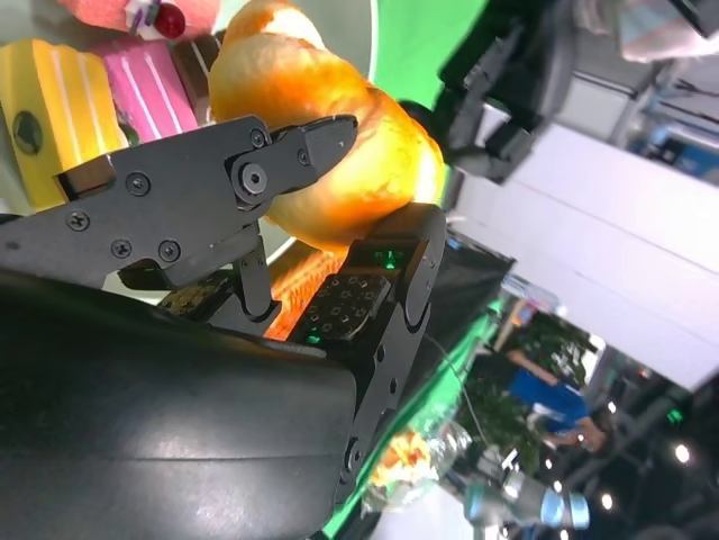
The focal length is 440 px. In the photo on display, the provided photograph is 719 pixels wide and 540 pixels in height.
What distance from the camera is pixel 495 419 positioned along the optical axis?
4.115m

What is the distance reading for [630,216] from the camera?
91.04 inches

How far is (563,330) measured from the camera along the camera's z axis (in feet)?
14.609

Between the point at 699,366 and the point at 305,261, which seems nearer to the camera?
the point at 305,261

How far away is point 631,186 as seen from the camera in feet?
7.391

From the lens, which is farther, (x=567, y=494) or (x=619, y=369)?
(x=619, y=369)

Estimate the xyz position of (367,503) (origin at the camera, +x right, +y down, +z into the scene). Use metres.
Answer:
(0.004, 0.524, 0.970)

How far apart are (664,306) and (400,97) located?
2.545 metres

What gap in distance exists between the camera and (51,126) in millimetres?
171

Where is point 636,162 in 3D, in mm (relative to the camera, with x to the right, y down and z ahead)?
(1377, -543, 2198)

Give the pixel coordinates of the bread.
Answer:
(362, 160)

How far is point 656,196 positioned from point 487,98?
7.702ft

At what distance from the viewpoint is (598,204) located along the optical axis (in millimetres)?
2382

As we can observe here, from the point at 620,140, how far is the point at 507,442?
2.889m

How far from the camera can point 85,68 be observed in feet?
0.585

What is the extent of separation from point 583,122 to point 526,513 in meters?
2.022

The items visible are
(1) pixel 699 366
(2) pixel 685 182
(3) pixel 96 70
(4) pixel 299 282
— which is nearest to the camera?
(3) pixel 96 70

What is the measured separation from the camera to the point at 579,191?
7.916ft
